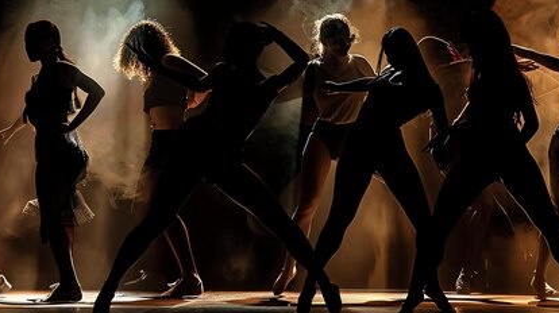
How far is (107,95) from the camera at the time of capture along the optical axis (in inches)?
387

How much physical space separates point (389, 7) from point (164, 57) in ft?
12.2

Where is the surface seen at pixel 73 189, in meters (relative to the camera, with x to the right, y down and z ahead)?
(-1.54, 0.25, 6.33)

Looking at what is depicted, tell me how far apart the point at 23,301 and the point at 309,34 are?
481 cm

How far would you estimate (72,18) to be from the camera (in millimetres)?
9971

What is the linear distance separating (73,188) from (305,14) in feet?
14.1

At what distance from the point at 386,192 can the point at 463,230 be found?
1332mm

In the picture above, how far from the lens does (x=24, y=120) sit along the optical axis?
21.5 feet

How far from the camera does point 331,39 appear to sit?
6747mm

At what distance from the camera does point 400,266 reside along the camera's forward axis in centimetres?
936

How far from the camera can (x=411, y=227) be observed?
9440 mm

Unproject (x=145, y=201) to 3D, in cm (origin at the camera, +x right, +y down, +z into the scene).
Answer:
(-119, 40, 747)

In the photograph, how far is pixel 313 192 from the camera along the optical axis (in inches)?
266

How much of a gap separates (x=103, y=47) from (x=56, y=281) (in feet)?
9.02

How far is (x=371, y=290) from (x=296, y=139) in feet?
6.27

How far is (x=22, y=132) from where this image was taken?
32.0 ft

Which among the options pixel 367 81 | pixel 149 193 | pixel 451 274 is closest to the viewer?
pixel 367 81

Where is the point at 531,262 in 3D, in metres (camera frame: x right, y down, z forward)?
(2.60, 1.09, 8.76)

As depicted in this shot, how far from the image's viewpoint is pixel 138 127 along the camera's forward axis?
9796mm

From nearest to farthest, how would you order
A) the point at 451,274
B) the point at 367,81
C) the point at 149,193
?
the point at 367,81, the point at 149,193, the point at 451,274

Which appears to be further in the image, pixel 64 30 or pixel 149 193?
pixel 64 30

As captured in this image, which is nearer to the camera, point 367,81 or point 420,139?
point 367,81
